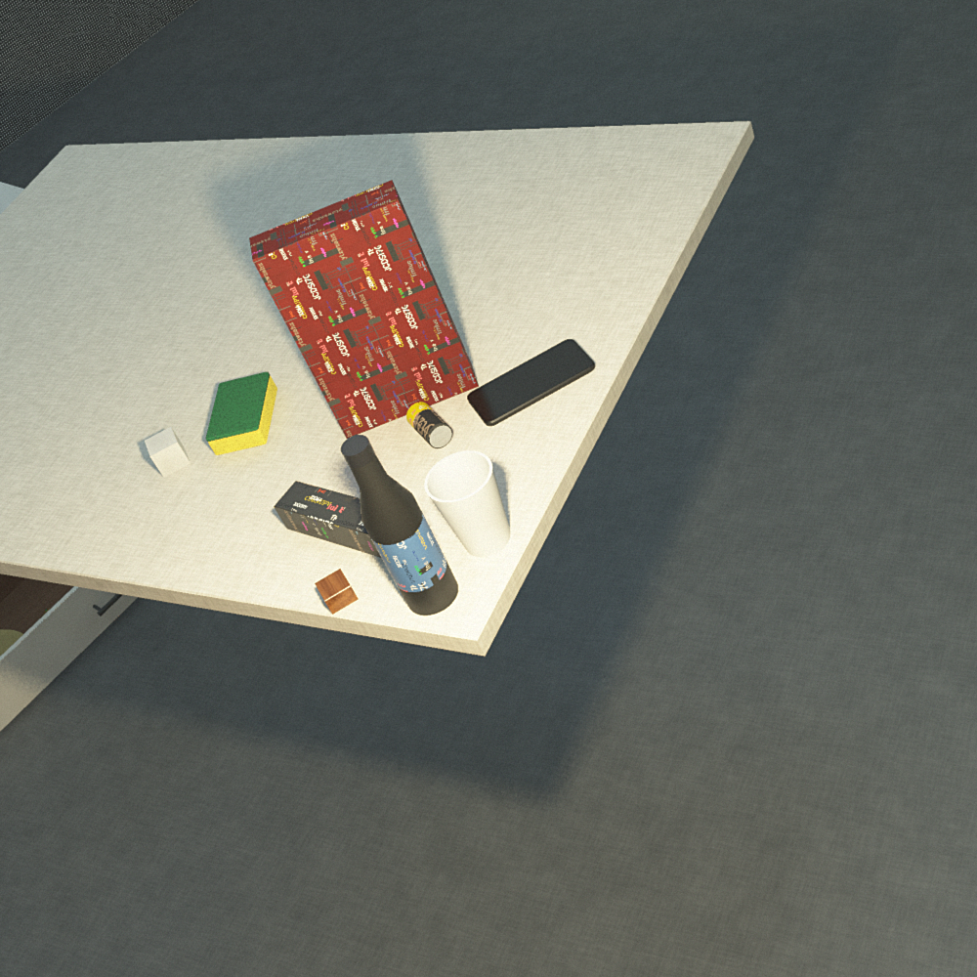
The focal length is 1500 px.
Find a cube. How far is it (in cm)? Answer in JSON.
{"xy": [167, 451], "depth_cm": 193.2}
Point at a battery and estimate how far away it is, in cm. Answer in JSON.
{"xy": [429, 425], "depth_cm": 180.0}
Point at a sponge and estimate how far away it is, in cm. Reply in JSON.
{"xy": [241, 413], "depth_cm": 194.1}
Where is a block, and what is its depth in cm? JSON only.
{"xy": [336, 591], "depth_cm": 166.0}
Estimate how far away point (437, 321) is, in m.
1.801
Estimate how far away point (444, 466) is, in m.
1.641
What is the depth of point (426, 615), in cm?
162.3
